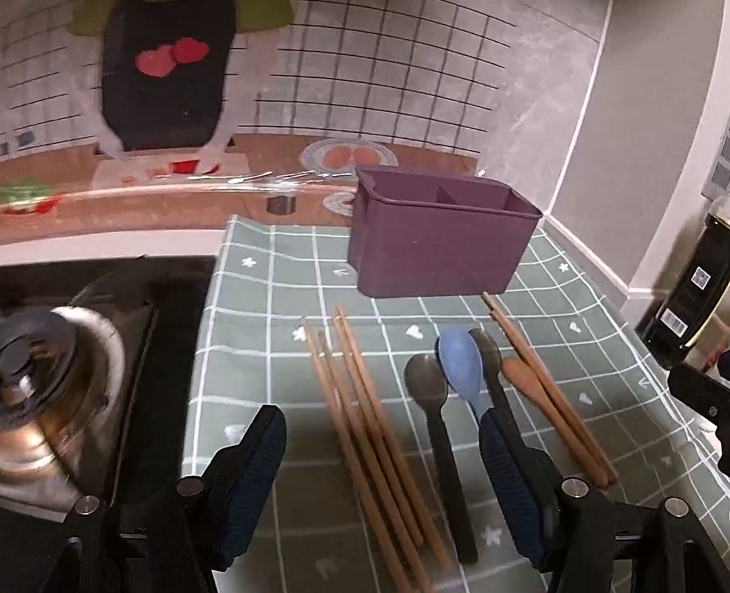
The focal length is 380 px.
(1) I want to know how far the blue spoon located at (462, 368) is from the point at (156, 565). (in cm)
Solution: 27.0 cm or so.
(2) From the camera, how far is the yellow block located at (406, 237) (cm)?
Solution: I can't see the yellow block here.
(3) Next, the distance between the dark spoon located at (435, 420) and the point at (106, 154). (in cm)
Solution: Straight line: 46.3 cm.
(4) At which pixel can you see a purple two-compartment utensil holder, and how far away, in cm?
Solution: (441, 231), 33.8 cm
